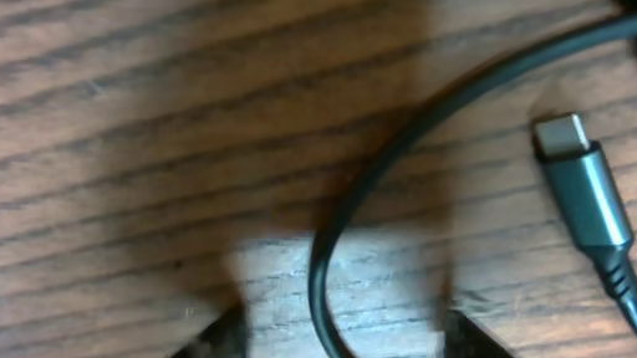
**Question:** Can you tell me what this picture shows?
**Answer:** A dark cable curves across a brown wood-grain surface, with a grey metal-tipped connector on the right and blurry dark gripper tips at the bottom.

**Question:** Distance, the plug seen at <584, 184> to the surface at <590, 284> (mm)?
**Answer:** 31 mm.

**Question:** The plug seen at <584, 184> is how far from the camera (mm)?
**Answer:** 76 mm.

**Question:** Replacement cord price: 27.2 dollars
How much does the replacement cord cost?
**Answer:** The replacement cord costs 27.2 dollars.

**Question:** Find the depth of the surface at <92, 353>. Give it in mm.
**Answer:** 102 mm.

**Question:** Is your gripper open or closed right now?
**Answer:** It looks open, with a gap between the blurry dark fingertips at the bottom edge.

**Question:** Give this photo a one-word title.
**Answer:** Cable

